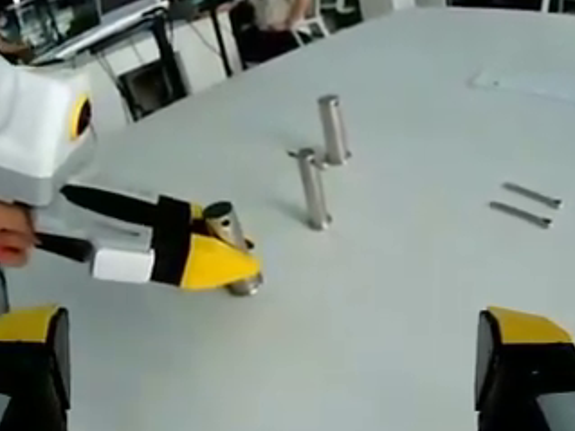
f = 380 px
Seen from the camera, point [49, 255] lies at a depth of 32.4 centimetres.
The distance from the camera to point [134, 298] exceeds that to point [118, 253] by 8.3 centimetres.
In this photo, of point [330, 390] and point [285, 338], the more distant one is point [285, 338].
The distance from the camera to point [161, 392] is 19.5 centimetres.
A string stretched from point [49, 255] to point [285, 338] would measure 25.4 centimetres.
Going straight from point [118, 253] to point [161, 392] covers 8.5 centimetres.
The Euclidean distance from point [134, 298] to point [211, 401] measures 11.0 centimetres.
